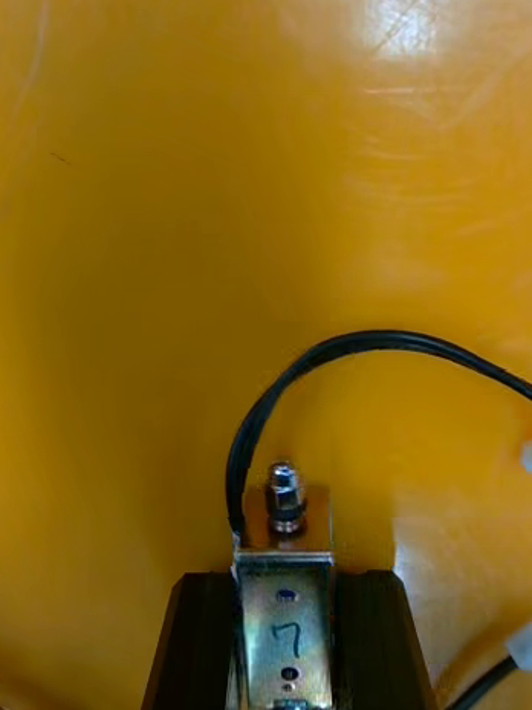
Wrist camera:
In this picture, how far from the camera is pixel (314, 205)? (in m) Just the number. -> 0.080
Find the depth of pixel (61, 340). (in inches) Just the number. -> 3.5
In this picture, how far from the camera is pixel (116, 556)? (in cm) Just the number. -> 10.3
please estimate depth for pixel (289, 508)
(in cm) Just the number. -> 9.4
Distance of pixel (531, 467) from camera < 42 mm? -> No.
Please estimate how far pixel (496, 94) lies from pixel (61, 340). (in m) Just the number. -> 0.068
